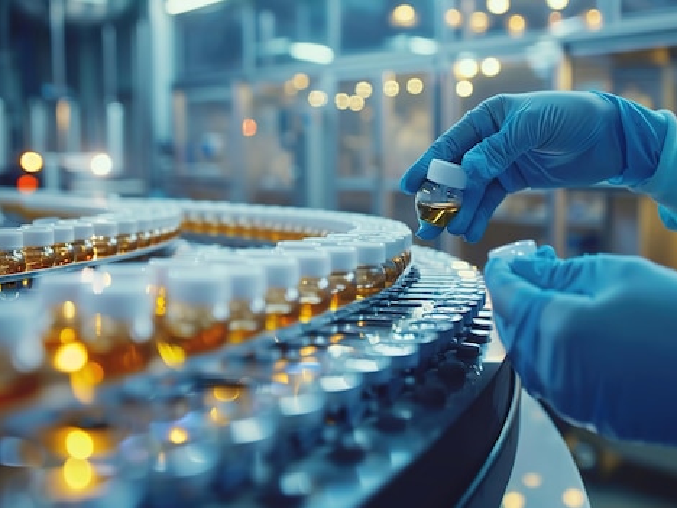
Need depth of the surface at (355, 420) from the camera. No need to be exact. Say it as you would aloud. Nineteen inches.
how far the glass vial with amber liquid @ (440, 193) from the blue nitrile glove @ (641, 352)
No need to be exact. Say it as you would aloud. Nine inches.
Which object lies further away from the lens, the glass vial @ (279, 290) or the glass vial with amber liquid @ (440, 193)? The glass vial with amber liquid.
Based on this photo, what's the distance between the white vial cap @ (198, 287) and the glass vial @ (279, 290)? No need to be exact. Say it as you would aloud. Three inches.
